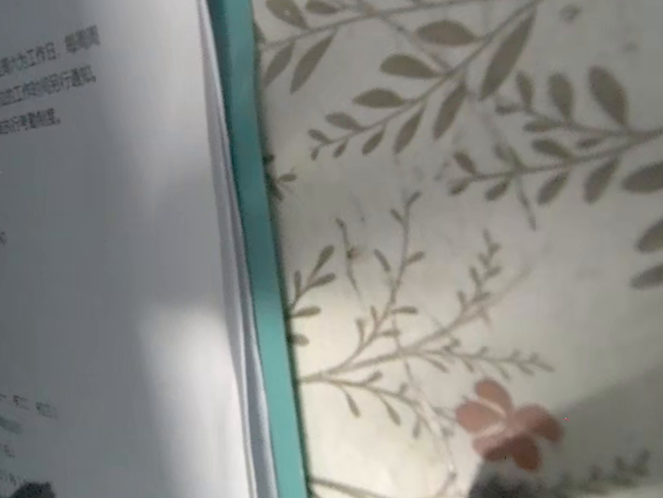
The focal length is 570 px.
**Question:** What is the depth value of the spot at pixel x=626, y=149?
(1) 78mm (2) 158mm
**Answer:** 1

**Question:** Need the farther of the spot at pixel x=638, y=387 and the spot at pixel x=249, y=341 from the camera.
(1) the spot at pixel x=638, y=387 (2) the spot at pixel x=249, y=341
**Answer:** 2

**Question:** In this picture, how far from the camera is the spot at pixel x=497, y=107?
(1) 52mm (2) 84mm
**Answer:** 2

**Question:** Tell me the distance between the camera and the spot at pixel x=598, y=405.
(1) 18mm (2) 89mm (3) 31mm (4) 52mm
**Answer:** 2

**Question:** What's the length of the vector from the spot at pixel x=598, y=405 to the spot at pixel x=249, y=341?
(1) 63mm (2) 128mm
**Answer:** 1

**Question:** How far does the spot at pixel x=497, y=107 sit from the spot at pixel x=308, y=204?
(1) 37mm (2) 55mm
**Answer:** 1

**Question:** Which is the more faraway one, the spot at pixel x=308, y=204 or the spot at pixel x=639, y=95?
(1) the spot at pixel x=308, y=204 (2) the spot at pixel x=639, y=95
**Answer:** 1

